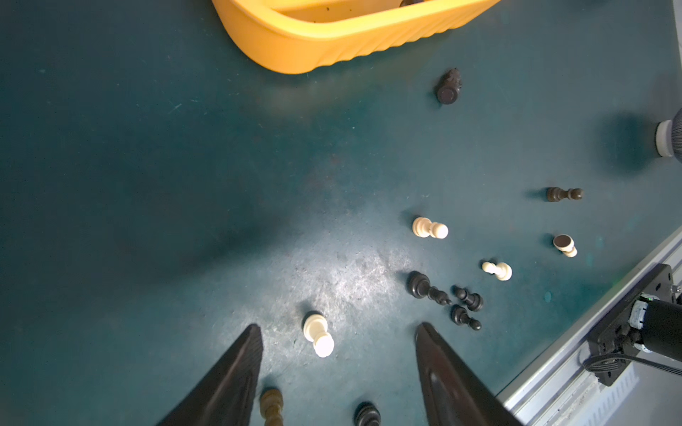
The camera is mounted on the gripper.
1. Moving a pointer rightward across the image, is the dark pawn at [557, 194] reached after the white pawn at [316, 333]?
Yes
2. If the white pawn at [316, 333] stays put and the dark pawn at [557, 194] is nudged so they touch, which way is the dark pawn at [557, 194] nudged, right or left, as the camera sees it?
Left
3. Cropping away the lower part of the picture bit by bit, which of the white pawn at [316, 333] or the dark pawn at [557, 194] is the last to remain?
The dark pawn
